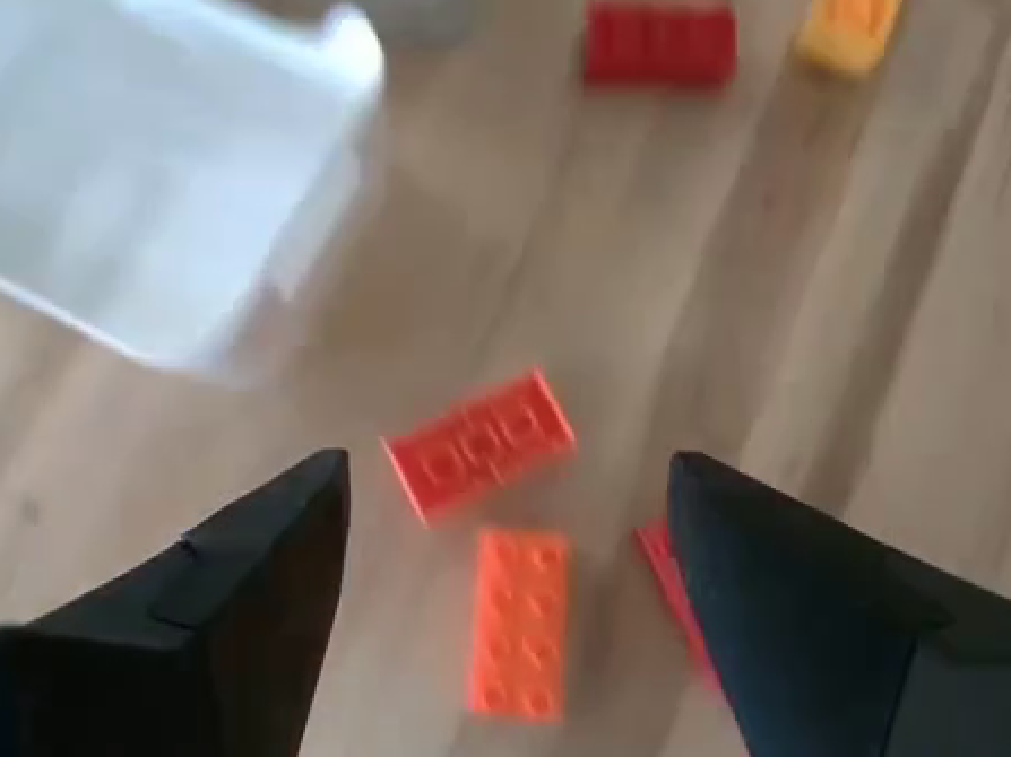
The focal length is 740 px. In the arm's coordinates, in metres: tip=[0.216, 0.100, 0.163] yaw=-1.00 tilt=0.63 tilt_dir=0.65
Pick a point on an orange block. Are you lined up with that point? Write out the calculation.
Orange block: at (519, 618)
Going straight down, the gripper lands at: (513, 536)
Gap right in the picture: about 0.001 m
Gap up in the picture: about -0.028 m
Picture right, in the arm's axes = (cos(yaw), sin(yaw)) = (cos(-1.00), sin(-1.00)) = (0.540, -0.841)
Picture up, in the arm's axes = (-sin(yaw), cos(yaw)) = (0.841, 0.540)
Move = gap right * picture right + gap up * picture up = 0.001 * (0.540, -0.841) + (-0.028) * (0.841, 0.540) = (-0.023, -0.016) m
Goal = tip + move = (0.216, 0.100) + (-0.023, -0.016) = (0.193, 0.084) m
Length of the move = sqrt((-0.023)^2 + (-0.016)^2) = 0.028 m
Lined up (within 0.02 m)? 0.028 >= 0.02, so no
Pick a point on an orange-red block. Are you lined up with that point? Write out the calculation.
Orange-red block: at (478, 444)
Going straight down, the gripper lands at: (513, 536)
Gap right in the picture: about -0.013 m
Gap up in the picture: about 0.034 m
Picture right, in the arm's axes = (cos(yaw), sin(yaw)) = (cos(-1.00), sin(-1.00)) = (0.540, -0.841)
Picture up, in the arm's axes = (-sin(yaw), cos(yaw)) = (0.841, 0.540)
Move = gap right * picture right + gap up * picture up = -0.013 * (0.540, -0.841) + 0.034 * (0.841, 0.540) = (0.022, 0.029) m
Goal = tip + move = (0.216, 0.100) + (0.022, 0.029) = (0.238, 0.129) m
Length of the move = sqrt(0.022^2 + 0.029^2) = 0.036 m
Lined up (within 0.02 m)? 0.036 >= 0.02, so no
